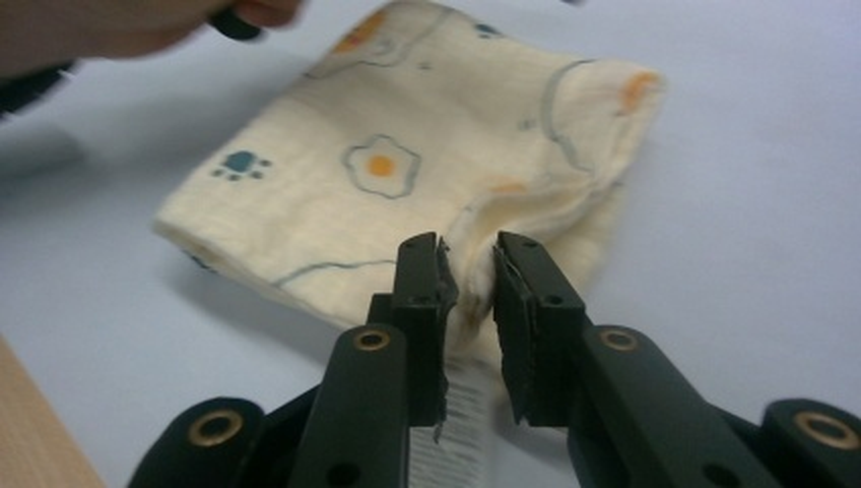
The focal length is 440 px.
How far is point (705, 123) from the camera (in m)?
0.191
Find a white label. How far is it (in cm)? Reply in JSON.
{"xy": [461, 428], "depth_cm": 12.9}
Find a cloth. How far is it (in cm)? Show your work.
Pixel: (427, 173)
Endpoints: (263, 112), (608, 240)
Size in the image = √((608 − 263)² + (240 − 112)²) = 368 px
Actual size ≈ 13.6 cm
Distance from the camera = focal length × actual size / size in the image = 440 × 13.6 / 368 = 16.3 cm
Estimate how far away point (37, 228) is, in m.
0.198
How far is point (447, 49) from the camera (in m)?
0.175
